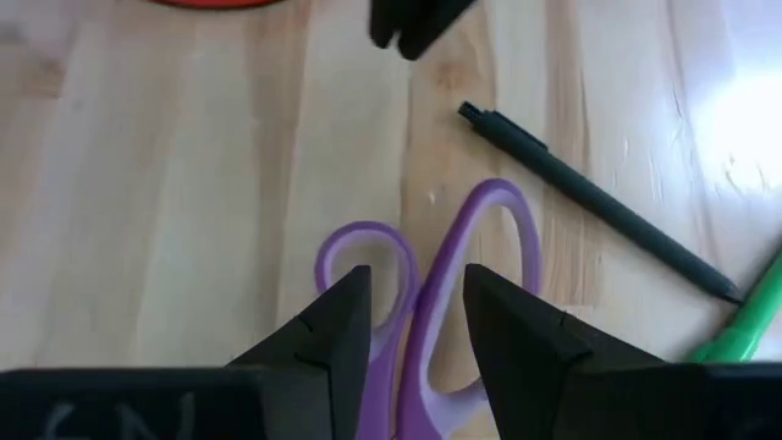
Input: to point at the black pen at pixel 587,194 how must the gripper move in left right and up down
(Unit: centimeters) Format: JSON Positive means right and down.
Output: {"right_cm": 7.6, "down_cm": -0.5}
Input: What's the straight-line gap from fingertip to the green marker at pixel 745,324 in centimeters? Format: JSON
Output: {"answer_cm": 15.3}
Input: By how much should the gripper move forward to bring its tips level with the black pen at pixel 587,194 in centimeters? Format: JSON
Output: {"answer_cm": 7.1}
